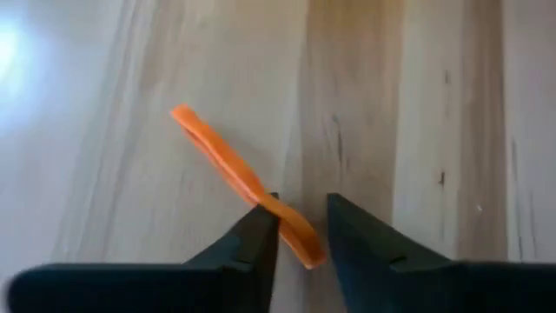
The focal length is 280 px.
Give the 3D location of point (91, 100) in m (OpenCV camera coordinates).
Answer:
(-0.082, -0.026, 0.122)

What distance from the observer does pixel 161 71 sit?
12.3 cm

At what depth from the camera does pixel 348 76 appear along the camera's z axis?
11.9 centimetres

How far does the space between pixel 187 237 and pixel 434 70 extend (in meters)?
0.12

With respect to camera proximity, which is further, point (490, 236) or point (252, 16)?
point (252, 16)

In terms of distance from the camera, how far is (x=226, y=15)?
5.00 inches

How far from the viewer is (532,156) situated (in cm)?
11.0

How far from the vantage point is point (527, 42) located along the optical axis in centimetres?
11.9

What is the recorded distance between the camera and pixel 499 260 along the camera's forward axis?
4.07 inches

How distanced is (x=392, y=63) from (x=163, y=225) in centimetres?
11.6

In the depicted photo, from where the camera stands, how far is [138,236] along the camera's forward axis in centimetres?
11.0

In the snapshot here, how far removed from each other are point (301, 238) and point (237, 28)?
9.4 cm

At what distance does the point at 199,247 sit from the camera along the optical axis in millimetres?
109

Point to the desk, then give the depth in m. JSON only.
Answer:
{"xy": [408, 112], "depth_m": 0.115}

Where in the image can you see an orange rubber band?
(248, 182)

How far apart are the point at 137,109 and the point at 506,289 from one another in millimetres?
129

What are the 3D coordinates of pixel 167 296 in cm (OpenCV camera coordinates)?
(-1.4, 1.7, 3.6)
